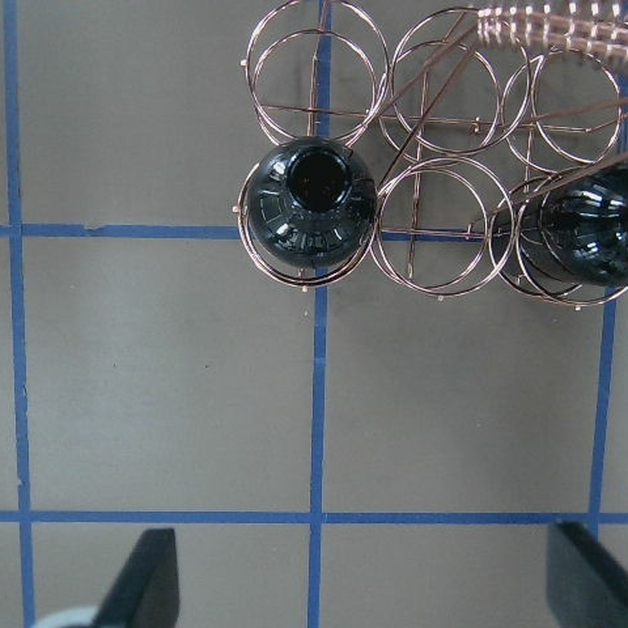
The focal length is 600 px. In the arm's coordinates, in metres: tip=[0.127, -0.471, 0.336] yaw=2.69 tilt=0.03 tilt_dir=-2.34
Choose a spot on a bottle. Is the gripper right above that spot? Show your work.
Bottle: at (312, 195)
Spot straight below the gripper: (324, 360)
Error right in the image ≈ -0.011 m
Error up in the image ≈ 0.100 m
Image right, in the arm's axes = (cos(yaw), sin(yaw)) = (cos(2.69), sin(2.69)) = (-0.900, 0.436)
Image up, in the arm's axes = (-sin(yaw), cos(yaw)) = (-0.436, -0.900)
Move = error right × image right + error up × image up = -0.011 × (-0.900, 0.436) + 0.100 × (-0.436, -0.900) = (-0.034, -0.095) m
Goal = tip + move = (0.127, -0.471) + (-0.034, -0.095) = (0.093, -0.566) m
Length of the move = √((-0.034)² + (-0.095)²) = 0.101 m
Lined up (within 0.02 m)? 0.101 ≥ 0.02, so no
